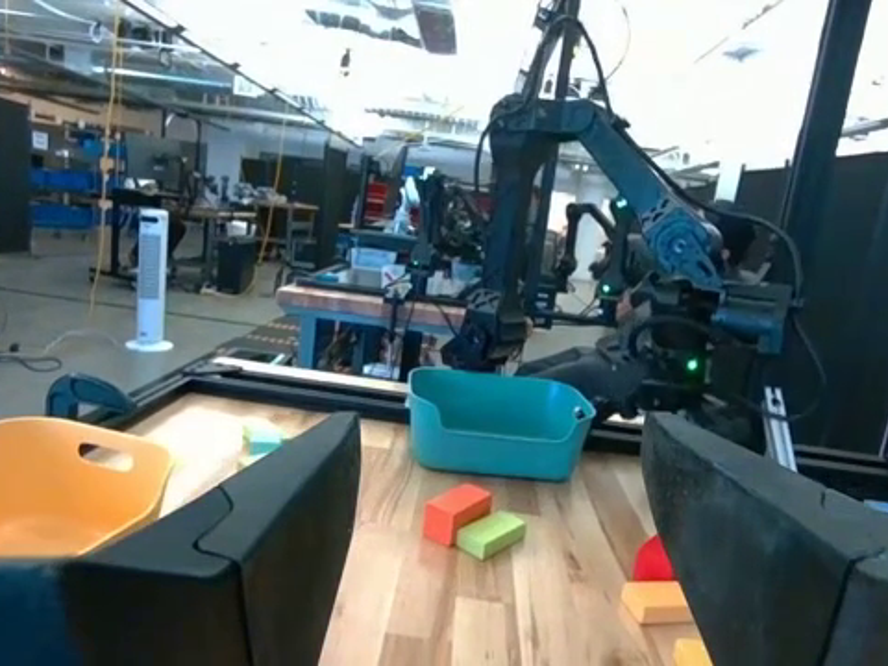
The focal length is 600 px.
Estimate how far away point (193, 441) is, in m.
0.636
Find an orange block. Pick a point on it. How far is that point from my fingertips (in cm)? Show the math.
Where the fingertips would meet: pixel (509, 443), depth ≈ 11.0 cm
Orange block: pixel (459, 505), depth ≈ 51.0 cm
Forward = object depth - fingertip depth = 51.0 - 11.0 = 40.0 cm
Right of the fingertips ≈ -0.5 cm
Down from the fingertips ≈ 12.3 cm
Total distance = √(forward² + right² + down²) = √(40.0² + (-0.5)² + 12.3²) = 41.9 cm
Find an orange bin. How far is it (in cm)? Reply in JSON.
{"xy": [28, 487], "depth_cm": 43.4}
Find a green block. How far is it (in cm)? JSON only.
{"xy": [493, 533], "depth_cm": 49.9}
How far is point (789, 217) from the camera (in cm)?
70.0
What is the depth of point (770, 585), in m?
0.072
